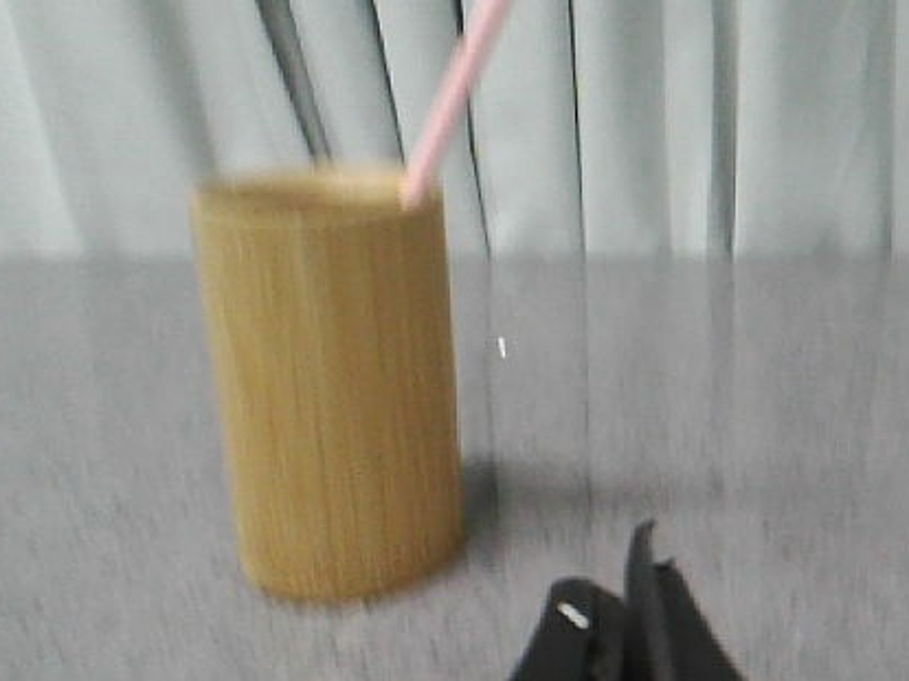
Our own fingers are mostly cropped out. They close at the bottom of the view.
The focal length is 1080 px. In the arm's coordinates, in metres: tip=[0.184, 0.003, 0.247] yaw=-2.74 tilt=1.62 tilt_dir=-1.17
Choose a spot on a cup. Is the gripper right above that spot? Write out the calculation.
Cup: at (326, 275)
Spot straight below the gripper: below the image
Gap right in the image ≈ -0.089 m
Gap up in the image ≈ 0.219 m
Image right, in the arm's axes = (cos(yaw), sin(yaw)) = (cos(-2.74), sin(-2.74)) = (-0.920, -0.391)
Image up, in the arm's axes = (-sin(yaw), cos(yaw)) = (0.391, -0.920)
Move = gap right × image right + gap up × image up = -0.089 × (-0.920, -0.391) + 0.219 × (0.391, -0.920) = (0.168, -0.167) m
Target = tip + move = (0.184, 0.003) + (0.168, -0.167) = (0.352, -0.164) m
Distance to move = √(0.168² + (-0.167)²) = 0.237 m
Lined up (within 0.02 m)? 0.237 ≥ 0.02, so no
